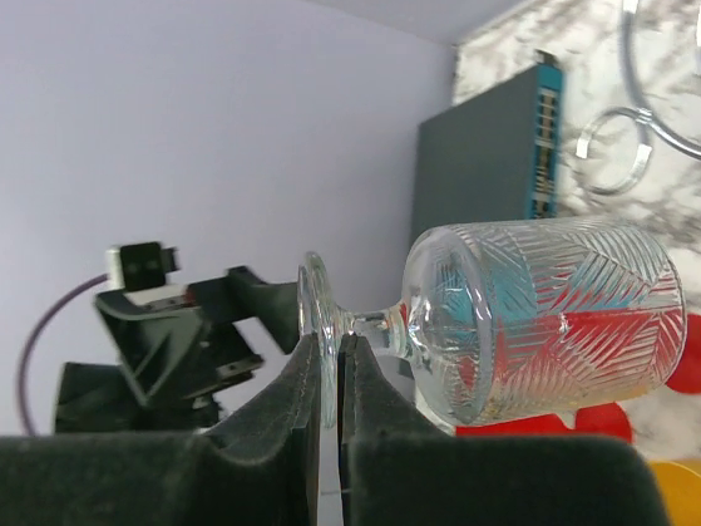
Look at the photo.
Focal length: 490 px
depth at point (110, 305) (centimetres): 36
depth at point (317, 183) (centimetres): 84
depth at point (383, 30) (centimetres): 86
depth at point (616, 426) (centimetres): 50
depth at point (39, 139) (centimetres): 69
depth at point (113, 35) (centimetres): 71
